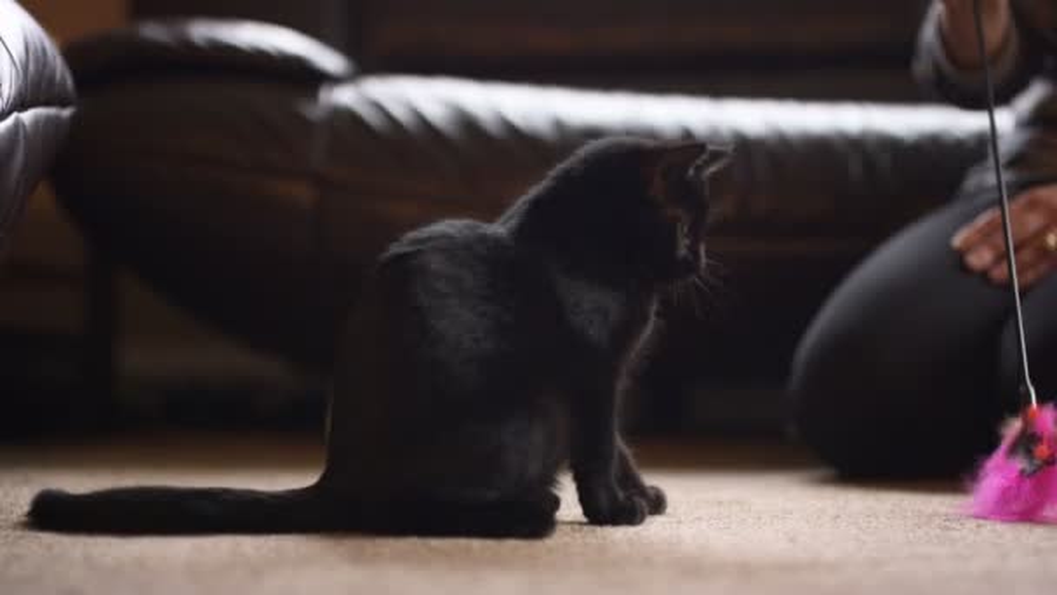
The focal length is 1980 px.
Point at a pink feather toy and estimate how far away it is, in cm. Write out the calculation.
Position in the image: (1021, 472)
Endpoints: (1002, 519), (1047, 404)
Apparent span = sqrt((1047 - 1002)^2 + (519 - 404)^2) = 123 px
Actual span ≈ 8.4 cm
Depth = focal length * actual span / apparent span = 1980 * 8.4 / 123 = 135.2 cm
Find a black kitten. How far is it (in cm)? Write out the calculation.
Position in the image: (477, 369)
Endpoints: (39, 526), (722, 160)
Apparent span = sqrt((722 - 39)^2 + (526 - 160)^2) = 775 px
Actual span ≈ 51.0 cm
Depth = focal length * actual span / apparent span = 1980 * 51.0 / 775 = 130.3 cm
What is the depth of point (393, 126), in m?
1.89
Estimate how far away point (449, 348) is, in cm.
128.6
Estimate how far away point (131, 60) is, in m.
1.93
